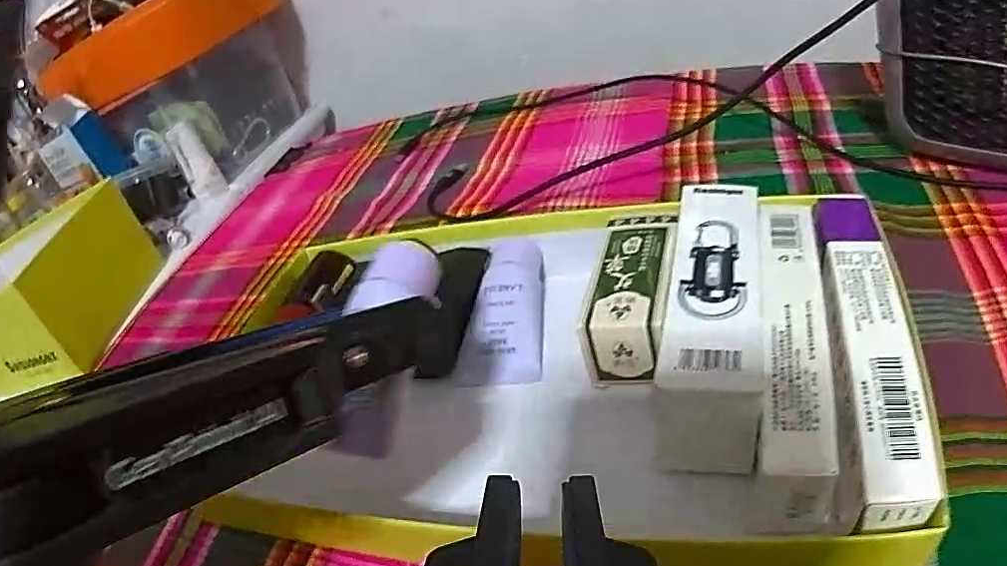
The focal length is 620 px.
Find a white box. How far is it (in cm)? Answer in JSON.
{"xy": [708, 373], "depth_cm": 16.5}
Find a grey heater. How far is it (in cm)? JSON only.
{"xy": [985, 36], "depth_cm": 21.6}
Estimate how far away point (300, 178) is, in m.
0.507
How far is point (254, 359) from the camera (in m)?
0.095
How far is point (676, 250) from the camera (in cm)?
20.9
